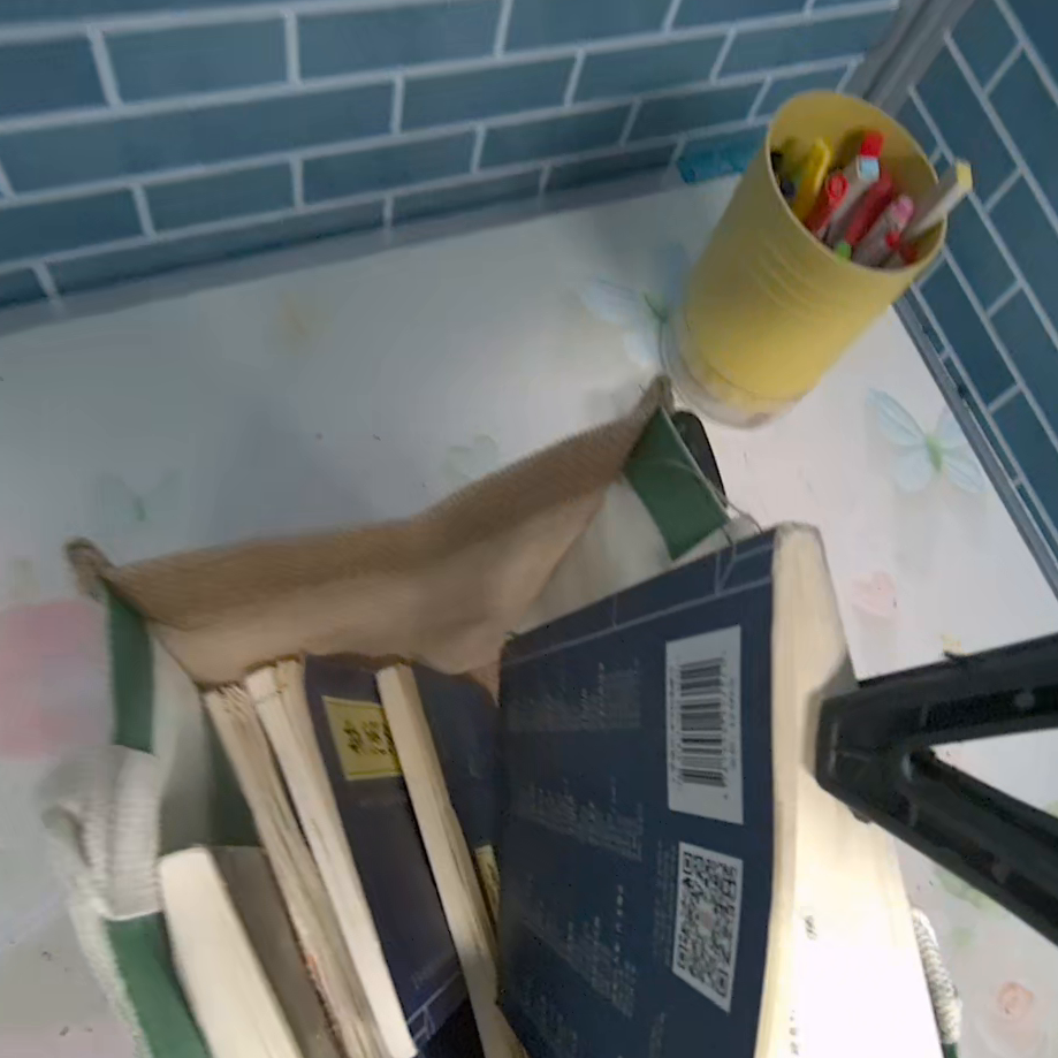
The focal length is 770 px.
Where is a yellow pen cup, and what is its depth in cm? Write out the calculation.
Position in the image: (790, 274)
Endpoints: (721, 219), (882, 312)
Size in the image = sqrt((882 - 721)^2 + (312 - 219)^2) = 186 px
True size: about 10.5 cm
Distance = focal length * true size / size in the image = 770 * 10.5 / 186 = 43.5 cm
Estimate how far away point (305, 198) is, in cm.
48.1
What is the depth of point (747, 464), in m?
0.559
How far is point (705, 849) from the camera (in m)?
0.158
